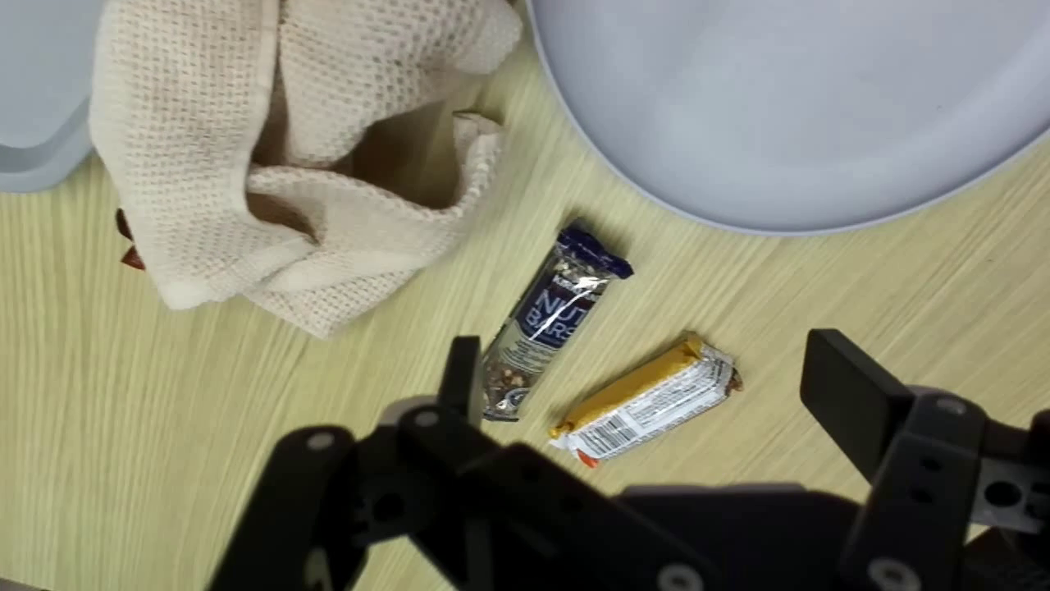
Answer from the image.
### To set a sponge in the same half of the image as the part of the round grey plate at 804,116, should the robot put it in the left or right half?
right

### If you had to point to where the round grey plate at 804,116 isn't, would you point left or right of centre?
left

